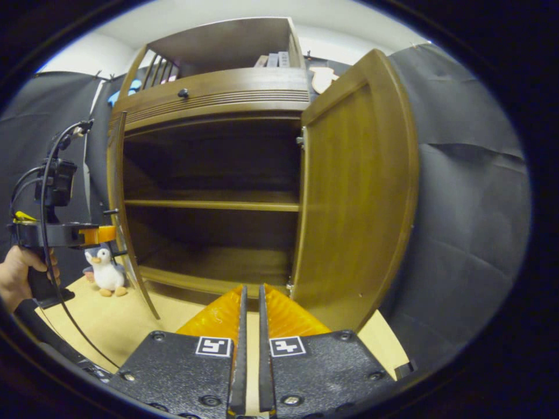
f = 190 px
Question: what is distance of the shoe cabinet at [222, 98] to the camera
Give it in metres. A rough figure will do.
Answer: 0.33 m

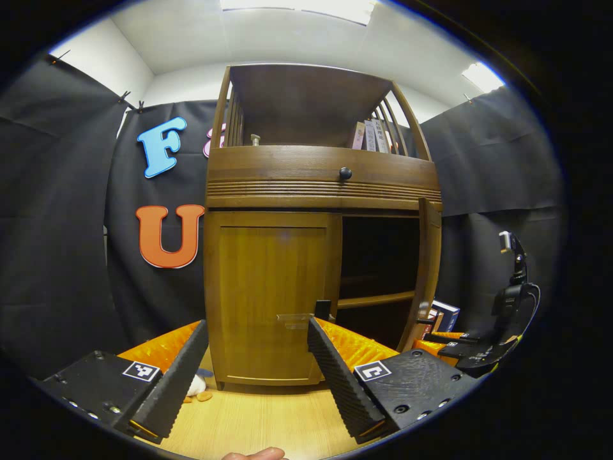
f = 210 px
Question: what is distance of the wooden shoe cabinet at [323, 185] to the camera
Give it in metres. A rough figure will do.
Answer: 0.38 m

